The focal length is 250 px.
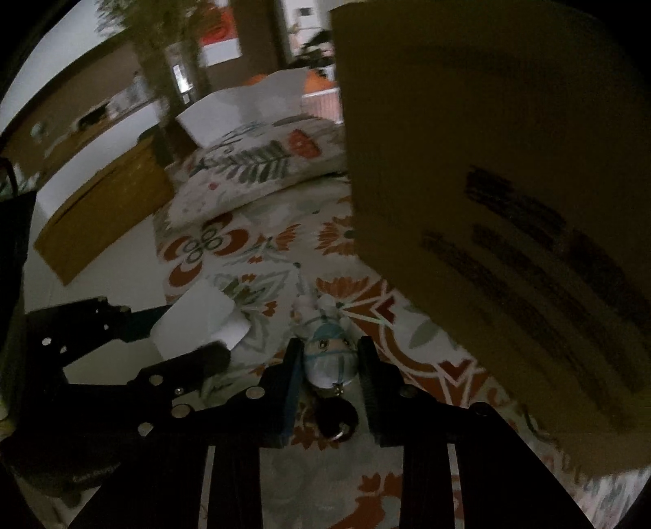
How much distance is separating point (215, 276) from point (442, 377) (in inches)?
6.71

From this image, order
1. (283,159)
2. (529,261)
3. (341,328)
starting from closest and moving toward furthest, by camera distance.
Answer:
(529,261), (341,328), (283,159)

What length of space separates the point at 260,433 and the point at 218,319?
0.07 meters

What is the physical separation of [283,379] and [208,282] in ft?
0.29

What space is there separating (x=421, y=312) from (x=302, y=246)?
0.10 metres

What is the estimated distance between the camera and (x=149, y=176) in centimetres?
25.6

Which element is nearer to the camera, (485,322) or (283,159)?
(485,322)

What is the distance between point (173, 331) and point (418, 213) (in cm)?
13.9

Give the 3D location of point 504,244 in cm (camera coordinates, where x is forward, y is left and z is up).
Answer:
(6.7, -5.7, 1.2)

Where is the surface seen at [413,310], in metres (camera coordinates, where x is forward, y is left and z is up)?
(0.139, -0.049, -0.017)

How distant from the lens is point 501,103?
0.04m

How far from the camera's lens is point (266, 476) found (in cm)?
9.0

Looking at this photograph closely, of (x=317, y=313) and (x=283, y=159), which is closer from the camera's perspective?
(x=317, y=313)

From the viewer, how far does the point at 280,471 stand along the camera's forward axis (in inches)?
3.61

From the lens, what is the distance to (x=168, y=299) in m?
0.17

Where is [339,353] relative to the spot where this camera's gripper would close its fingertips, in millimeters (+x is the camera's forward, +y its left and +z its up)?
(-27, -3, 6)

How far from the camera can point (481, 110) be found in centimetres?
4.7

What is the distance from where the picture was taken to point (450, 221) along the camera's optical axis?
83 mm

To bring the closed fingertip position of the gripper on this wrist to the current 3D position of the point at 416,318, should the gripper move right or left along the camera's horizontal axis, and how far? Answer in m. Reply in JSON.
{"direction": "right", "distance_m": 0.049}

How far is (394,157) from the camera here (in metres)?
0.09

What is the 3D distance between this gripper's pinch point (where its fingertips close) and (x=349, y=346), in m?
0.03

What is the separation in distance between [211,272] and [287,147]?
13.7cm

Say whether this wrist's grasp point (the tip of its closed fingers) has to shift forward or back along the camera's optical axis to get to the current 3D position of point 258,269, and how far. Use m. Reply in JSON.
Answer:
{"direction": "forward", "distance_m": 0.049}

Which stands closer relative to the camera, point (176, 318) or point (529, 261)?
point (529, 261)

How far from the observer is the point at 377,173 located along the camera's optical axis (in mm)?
103

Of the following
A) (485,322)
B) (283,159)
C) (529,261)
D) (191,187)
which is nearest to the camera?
(529,261)

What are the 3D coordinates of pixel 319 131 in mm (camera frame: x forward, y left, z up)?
(222, 10, 150)
